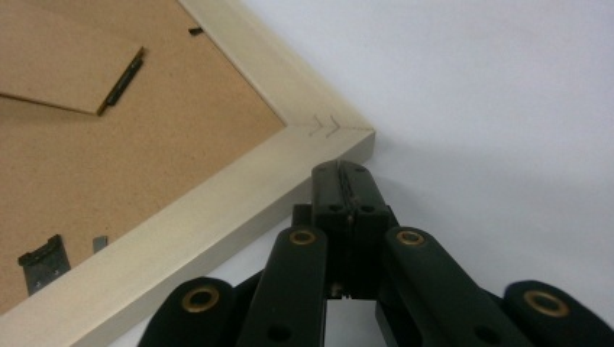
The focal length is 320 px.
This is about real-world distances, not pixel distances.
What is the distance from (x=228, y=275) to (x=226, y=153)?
48 mm

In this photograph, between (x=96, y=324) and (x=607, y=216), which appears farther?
(x=607, y=216)

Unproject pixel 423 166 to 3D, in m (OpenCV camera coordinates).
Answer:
(0.047, -0.002, 0.126)

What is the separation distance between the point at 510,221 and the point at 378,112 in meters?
0.067

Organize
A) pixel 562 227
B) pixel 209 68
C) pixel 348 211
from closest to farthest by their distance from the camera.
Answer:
1. pixel 348 211
2. pixel 562 227
3. pixel 209 68

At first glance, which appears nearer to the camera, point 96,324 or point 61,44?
point 96,324

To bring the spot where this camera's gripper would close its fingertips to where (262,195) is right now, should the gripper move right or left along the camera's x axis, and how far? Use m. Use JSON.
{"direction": "left", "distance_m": 0.022}

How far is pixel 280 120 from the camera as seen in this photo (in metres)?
0.133

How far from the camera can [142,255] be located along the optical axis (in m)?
0.096

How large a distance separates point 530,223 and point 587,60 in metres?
0.087

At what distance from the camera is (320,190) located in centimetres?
8.4

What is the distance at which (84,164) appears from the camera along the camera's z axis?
126 mm

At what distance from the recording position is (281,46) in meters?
0.163

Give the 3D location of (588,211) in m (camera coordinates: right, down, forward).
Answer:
(0.100, 0.014, 0.111)

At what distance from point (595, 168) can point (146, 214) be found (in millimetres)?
165

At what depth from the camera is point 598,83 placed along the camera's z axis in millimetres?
134

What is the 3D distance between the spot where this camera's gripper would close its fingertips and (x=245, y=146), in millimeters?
39

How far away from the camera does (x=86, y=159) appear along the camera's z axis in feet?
0.419

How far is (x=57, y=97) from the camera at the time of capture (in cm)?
14.6

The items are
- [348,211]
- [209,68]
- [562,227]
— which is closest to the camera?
[348,211]

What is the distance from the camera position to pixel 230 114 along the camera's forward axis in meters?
0.137

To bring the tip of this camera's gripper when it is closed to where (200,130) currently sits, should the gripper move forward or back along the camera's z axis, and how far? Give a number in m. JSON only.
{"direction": "forward", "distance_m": 0.020}

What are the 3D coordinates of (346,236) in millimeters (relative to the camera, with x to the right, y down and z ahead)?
(10, 15, 75)

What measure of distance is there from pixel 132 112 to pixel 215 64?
0.046 metres

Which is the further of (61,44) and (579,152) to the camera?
(61,44)

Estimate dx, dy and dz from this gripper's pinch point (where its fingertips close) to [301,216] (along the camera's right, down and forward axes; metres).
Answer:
(-0.010, 0.005, -0.027)

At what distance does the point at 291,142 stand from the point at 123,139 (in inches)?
2.90
